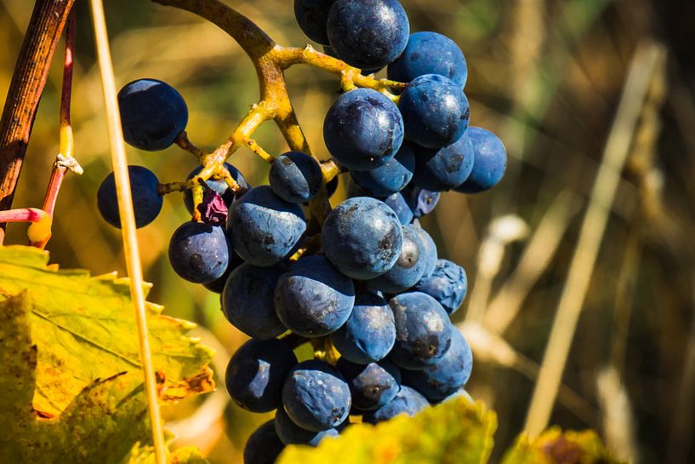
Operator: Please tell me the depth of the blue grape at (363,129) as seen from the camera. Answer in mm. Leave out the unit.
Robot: 195
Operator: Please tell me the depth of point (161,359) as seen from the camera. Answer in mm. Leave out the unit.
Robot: 208
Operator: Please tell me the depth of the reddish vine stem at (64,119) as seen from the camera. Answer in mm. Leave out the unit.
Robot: 202
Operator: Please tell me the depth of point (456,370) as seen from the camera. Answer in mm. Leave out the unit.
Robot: 218
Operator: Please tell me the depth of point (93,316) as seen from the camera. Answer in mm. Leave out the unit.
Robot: 204
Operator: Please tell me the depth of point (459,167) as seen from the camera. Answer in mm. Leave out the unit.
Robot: 213
